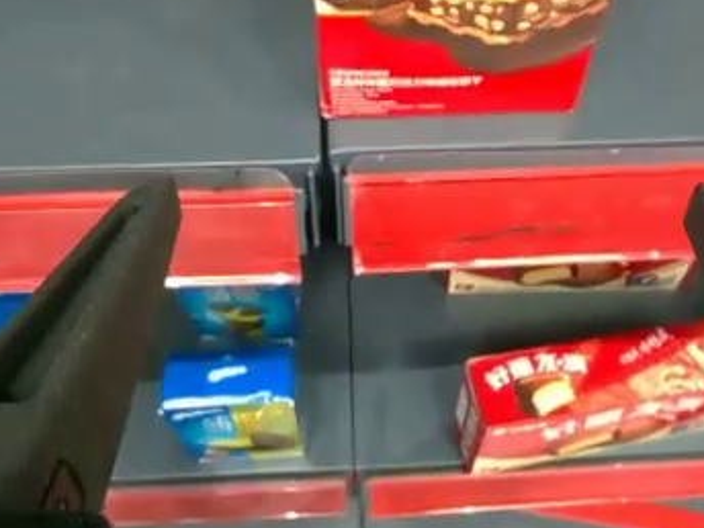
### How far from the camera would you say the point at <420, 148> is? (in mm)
233 millimetres or so.

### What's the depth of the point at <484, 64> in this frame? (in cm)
Estimated at 21.9 centimetres.

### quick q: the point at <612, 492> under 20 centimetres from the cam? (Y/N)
N.

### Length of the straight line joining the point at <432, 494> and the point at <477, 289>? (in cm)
Best guess: 18.2 centimetres.

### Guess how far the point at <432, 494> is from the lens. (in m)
It's 0.544 metres away.

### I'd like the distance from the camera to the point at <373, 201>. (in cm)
Roughly 23.5 centimetres.

